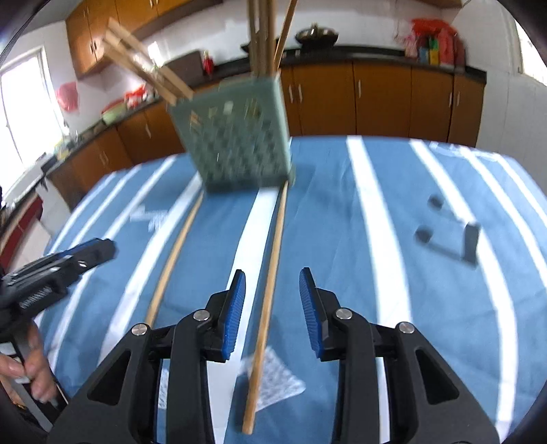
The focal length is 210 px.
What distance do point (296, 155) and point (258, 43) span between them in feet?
0.677

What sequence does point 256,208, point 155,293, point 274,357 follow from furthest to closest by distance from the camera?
point 256,208 > point 155,293 > point 274,357

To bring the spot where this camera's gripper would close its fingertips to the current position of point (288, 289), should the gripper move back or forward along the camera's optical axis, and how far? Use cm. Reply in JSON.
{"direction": "forward", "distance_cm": 4.3}

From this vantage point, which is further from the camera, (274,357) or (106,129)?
(106,129)

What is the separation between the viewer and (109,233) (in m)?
0.283

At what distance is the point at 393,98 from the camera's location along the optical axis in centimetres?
104.3

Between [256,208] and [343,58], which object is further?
[343,58]

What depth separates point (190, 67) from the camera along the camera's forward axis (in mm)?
1412

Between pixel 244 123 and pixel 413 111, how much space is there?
4.810 feet

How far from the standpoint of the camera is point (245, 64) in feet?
4.289

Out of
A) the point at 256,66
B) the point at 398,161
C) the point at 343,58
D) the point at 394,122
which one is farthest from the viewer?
the point at 394,122

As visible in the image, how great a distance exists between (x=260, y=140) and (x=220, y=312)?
199 millimetres

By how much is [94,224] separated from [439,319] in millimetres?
550

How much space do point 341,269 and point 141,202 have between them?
34.8cm

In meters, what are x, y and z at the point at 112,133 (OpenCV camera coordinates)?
(-1.396, -0.774, 1.321)

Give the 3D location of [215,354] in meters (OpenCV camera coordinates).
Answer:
(-0.021, 0.049, 0.064)

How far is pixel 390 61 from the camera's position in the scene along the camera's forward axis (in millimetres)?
870

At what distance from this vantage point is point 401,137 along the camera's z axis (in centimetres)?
122.9

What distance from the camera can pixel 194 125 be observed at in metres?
0.218

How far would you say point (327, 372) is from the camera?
0.382 feet

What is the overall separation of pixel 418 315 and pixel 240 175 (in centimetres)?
25.3

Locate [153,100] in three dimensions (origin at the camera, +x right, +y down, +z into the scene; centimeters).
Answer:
(-91.8, -93.2, 123.2)

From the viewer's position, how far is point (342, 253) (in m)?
0.186

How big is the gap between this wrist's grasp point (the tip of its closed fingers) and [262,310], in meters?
0.046

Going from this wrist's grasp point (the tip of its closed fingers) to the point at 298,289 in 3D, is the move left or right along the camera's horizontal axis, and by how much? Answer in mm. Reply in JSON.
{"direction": "right", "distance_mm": 20}

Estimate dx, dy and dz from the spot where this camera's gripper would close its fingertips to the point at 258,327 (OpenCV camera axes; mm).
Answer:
(-12, 46, 22)
